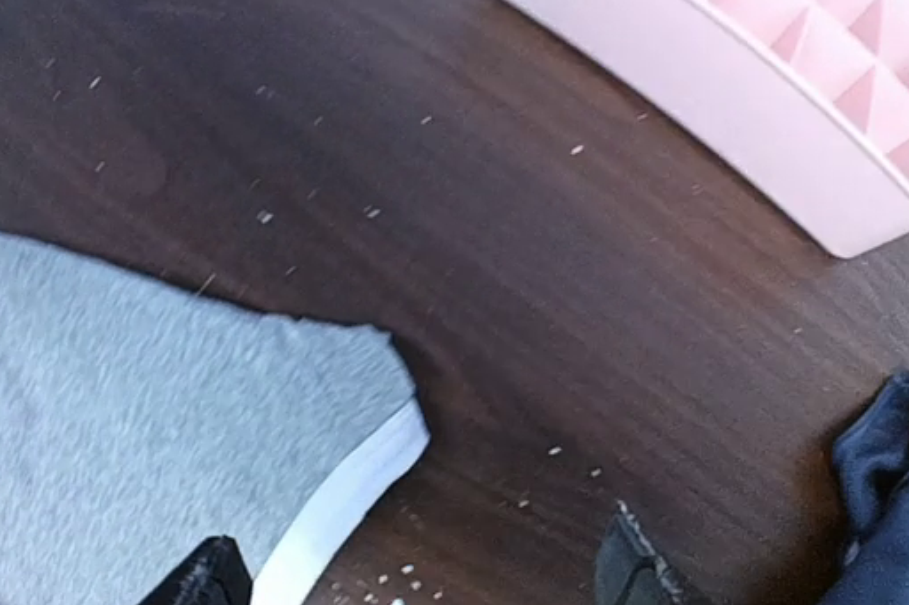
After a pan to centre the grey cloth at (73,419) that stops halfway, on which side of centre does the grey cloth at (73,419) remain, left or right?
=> Left
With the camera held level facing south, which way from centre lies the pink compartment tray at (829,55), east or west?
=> West
